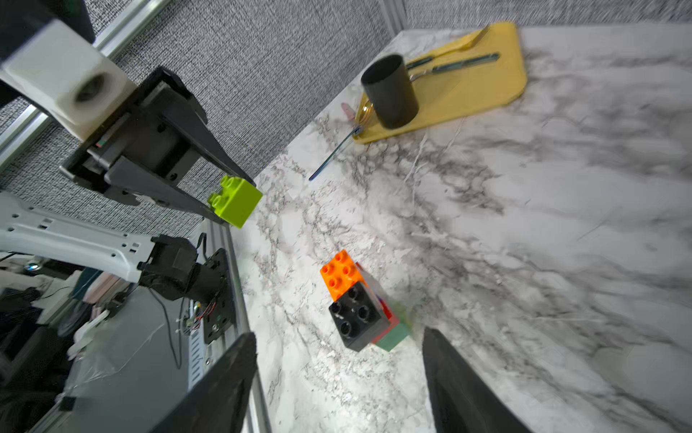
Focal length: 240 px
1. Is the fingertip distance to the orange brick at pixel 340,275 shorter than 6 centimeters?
No
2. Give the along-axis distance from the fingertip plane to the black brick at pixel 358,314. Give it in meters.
0.060
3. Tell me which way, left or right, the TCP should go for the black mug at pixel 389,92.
right
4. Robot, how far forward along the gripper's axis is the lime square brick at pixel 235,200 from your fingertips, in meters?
0.100
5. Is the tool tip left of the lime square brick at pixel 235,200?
No
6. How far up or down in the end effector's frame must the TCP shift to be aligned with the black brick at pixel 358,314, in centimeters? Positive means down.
5.1
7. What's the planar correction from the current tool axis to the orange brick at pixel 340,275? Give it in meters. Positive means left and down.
-0.001, 0.061
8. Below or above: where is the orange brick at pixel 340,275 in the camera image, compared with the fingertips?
Above
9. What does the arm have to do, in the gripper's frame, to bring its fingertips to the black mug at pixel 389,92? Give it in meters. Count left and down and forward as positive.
-0.088, -0.070, 0.409
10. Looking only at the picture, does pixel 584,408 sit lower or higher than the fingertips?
Lower
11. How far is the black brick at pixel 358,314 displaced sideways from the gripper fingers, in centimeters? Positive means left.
-1.3
